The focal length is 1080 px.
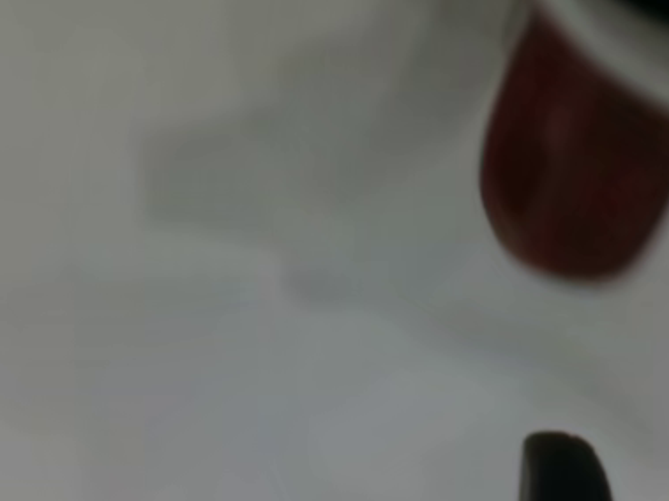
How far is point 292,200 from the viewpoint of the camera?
0.24m

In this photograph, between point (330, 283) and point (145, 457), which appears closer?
point (330, 283)

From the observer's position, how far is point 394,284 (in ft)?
0.81

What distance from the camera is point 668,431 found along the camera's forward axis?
25.9 centimetres

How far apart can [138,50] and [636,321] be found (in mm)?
126

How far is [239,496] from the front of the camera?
0.28 meters

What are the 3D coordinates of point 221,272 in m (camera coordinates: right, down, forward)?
(-0.026, 0.005, 0.251)

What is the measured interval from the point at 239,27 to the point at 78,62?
3.5 cm

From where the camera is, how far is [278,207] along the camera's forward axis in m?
0.24

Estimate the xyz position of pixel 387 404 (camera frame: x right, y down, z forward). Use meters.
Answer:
(0.013, 0.038, 0.264)

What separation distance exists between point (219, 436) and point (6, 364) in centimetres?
5.5

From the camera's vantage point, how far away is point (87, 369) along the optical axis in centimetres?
26.8

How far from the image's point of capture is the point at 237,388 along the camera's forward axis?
0.873 feet

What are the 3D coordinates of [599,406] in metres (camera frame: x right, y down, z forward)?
(0.064, 0.038, 0.258)

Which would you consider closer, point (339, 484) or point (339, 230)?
point (339, 230)

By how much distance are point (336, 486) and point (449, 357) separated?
0.05m

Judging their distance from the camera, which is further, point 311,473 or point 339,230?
point 311,473

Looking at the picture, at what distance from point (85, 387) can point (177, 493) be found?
38 millimetres

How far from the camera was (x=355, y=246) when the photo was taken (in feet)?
0.80

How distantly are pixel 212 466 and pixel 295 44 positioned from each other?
114mm

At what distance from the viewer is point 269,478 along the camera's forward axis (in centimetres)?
27.8
